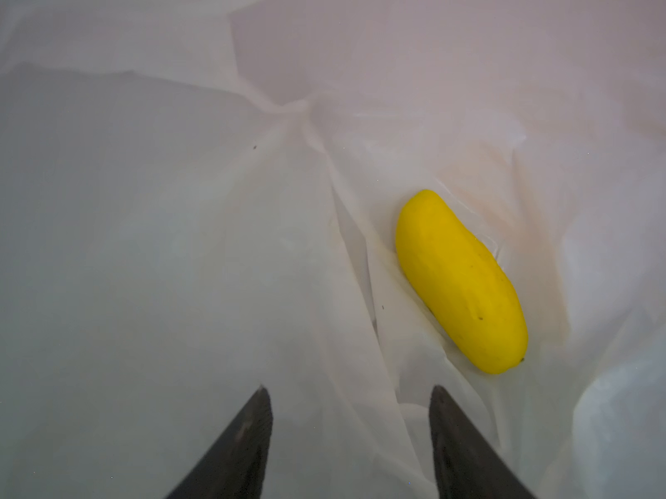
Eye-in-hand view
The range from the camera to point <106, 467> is 14.7 centimeters.
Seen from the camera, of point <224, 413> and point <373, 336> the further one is point <373, 336>.
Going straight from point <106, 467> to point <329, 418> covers 11.2 centimeters.
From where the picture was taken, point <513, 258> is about 24.7 centimeters away.
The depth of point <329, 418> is 16.7 centimeters.
